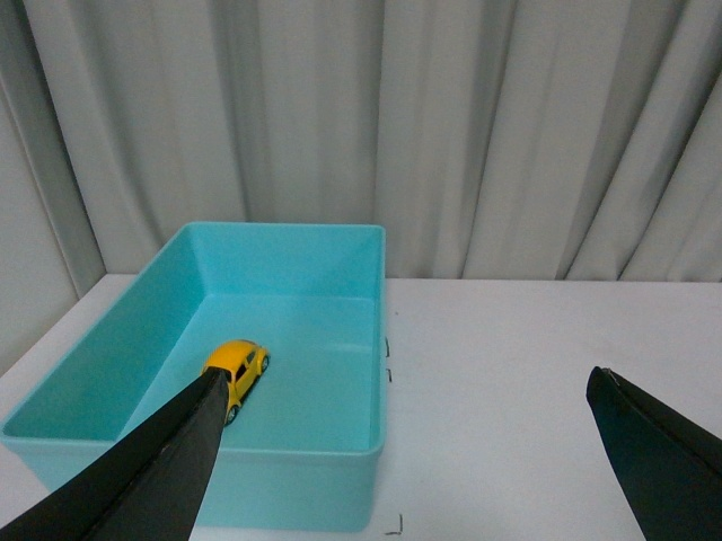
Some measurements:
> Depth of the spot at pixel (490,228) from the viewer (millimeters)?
The spot at pixel (490,228) sits about 569 millimeters away.
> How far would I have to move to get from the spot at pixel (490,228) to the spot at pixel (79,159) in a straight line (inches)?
Looks like 19.9 inches.
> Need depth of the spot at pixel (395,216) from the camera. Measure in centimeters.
56.3 centimeters.
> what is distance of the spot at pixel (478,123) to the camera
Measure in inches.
Approximately 19.8 inches.
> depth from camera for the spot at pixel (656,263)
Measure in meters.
About 0.606 meters.
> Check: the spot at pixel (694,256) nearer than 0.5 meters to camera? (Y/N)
N
